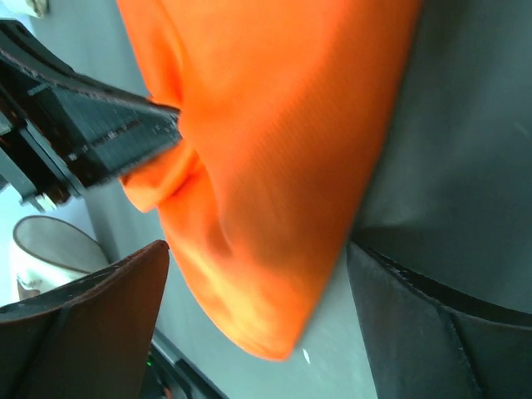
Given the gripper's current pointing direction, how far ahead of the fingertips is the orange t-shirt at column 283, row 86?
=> roughly 0.009 m
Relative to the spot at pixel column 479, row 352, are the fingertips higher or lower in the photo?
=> higher
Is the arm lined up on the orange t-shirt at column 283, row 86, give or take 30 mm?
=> no
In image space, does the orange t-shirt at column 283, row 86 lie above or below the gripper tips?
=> above
